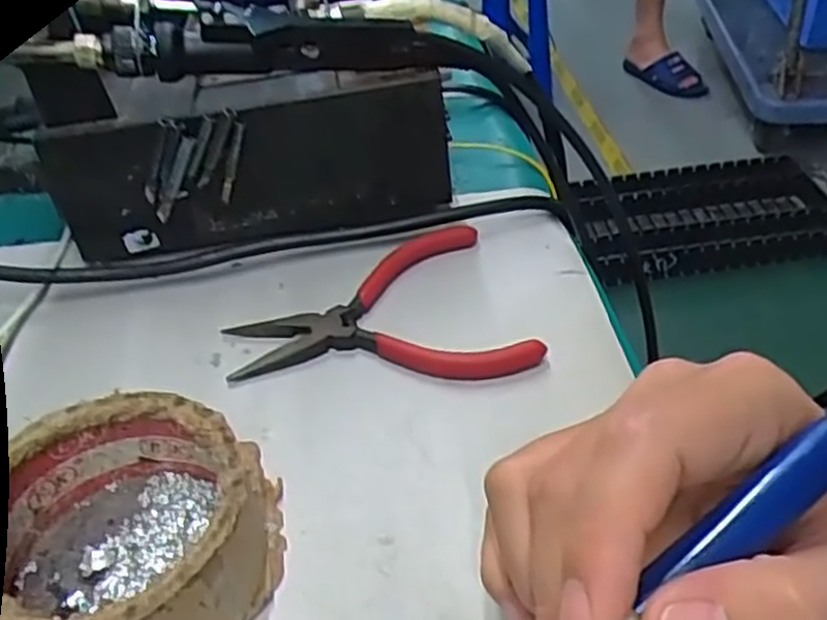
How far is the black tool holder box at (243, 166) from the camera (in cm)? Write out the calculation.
Opposite edges: (42, 179), (446, 120)
Actual size ≈ 18.5 cm
Apparent size = √((446 − 42)² + (179 − 120)²) = 408 px
Focal length ≈ 790 px
Distance from the camera = focal length × actual size / apparent size = 790 × 18.5 / 408 = 35.8 cm
